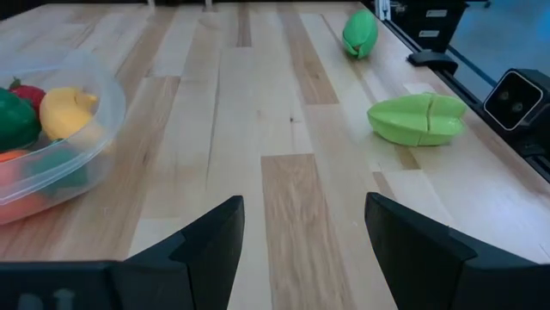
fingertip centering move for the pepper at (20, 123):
0.205 m left / 0.009 m up.
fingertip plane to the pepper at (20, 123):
0.107 m.
